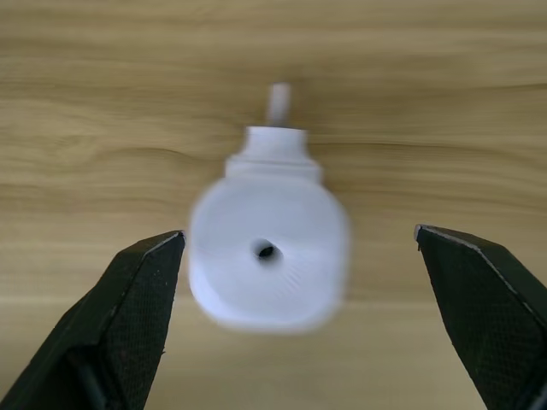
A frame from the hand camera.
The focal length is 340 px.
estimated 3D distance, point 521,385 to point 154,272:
78mm
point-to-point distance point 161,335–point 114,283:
22mm
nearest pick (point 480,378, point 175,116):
Point 480,378
